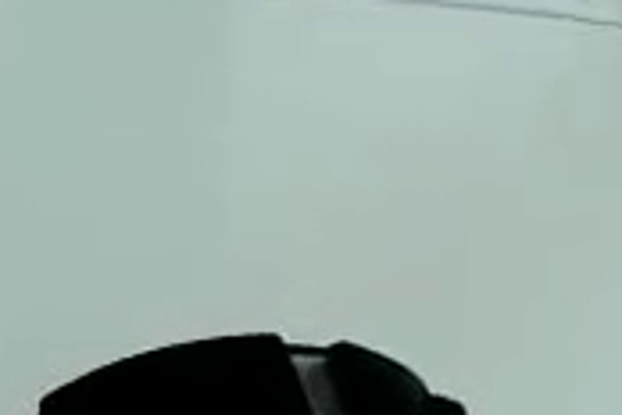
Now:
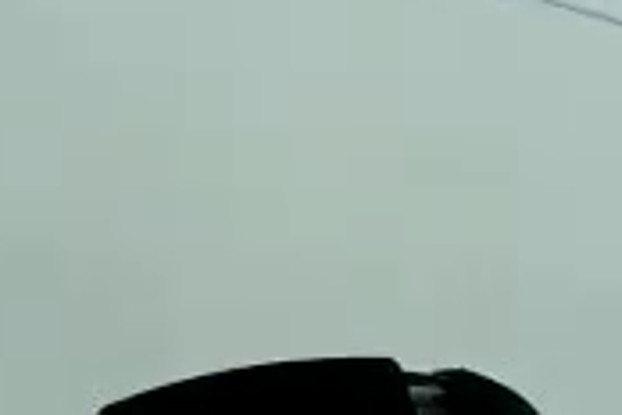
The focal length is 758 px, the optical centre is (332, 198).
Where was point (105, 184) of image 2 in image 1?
[40, 238]
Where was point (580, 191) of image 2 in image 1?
[495, 175]
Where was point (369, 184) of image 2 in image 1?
[287, 200]
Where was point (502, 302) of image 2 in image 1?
[426, 288]
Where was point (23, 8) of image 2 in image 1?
out of view
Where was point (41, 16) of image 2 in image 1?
out of view
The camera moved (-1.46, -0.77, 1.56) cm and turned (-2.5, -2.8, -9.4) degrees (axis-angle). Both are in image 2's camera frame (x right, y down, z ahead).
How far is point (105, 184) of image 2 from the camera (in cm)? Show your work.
Same point in image 1: (40, 238)
Lens distortion: too large to triangulate
Depth ≈ 22.4 cm
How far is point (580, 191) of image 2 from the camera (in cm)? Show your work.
Same point in image 1: (495, 175)
Lens distortion: too large to triangulate
Depth ≈ 29.9 cm
